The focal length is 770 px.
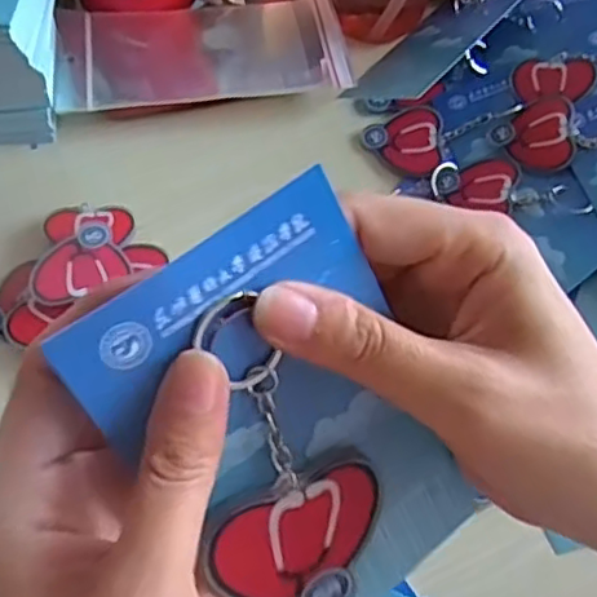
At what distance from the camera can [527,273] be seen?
0.681 ft

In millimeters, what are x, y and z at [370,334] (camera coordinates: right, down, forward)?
(18, 8, 193)

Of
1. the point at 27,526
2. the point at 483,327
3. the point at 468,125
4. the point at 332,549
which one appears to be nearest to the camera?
the point at 27,526

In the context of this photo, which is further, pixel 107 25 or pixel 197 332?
pixel 107 25

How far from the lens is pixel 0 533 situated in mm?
184

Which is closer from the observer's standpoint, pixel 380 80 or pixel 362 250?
pixel 362 250

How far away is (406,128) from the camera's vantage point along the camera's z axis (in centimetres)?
50.1

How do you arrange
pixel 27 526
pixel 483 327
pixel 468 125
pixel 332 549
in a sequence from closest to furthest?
1. pixel 27 526
2. pixel 483 327
3. pixel 332 549
4. pixel 468 125

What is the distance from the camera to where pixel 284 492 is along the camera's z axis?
213 millimetres

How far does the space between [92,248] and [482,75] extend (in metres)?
0.28

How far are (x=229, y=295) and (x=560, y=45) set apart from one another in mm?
405

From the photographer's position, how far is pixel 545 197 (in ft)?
1.48

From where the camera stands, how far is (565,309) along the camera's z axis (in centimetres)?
21.1

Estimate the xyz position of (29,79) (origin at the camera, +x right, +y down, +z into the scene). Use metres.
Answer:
(-0.158, -0.128, 0.443)

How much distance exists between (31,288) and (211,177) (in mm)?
131

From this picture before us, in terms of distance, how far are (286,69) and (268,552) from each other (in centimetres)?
49.9

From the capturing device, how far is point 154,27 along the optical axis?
0.56 meters

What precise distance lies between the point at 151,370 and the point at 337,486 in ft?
0.21

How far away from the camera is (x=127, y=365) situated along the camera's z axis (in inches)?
7.33

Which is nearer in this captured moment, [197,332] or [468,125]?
[197,332]

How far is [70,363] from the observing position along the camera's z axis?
18.2cm

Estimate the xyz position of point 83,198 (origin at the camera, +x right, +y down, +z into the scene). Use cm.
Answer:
(-13.2, -6.2, 47.0)

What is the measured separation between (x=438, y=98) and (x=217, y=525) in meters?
0.38
